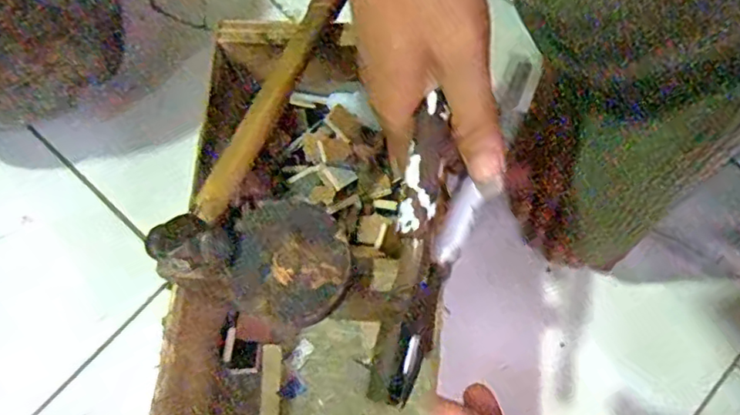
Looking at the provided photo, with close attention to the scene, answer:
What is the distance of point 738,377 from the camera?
0.477m

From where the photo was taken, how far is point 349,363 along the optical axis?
451mm

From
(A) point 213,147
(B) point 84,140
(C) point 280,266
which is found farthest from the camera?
(B) point 84,140

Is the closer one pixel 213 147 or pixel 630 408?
pixel 213 147

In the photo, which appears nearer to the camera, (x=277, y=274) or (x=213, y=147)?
(x=277, y=274)

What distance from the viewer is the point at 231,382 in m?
0.435

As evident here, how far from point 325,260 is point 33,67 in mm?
328

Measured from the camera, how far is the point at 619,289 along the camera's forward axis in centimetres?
51.2

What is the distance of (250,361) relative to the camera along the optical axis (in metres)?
0.441

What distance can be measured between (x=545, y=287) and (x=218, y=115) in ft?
0.988

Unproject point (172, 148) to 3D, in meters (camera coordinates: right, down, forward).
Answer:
(-0.184, -0.055, 0.571)

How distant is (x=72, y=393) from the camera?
1.677 ft

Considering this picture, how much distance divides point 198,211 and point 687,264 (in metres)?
0.418

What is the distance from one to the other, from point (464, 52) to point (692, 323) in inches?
14.74

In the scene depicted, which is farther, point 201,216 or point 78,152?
point 78,152

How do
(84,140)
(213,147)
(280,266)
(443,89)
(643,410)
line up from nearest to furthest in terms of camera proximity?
(443,89), (280,266), (213,147), (643,410), (84,140)

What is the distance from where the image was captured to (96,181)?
577mm

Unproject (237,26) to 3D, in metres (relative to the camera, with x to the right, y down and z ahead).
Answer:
(-0.086, -0.118, 0.399)

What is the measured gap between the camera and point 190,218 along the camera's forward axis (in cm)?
30.5

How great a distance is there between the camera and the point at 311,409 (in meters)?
0.442

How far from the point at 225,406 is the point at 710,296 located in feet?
1.327

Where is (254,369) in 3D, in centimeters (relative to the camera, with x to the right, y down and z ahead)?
(-8.3, 11.8, 44.0)

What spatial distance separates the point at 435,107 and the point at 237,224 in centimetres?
11.4
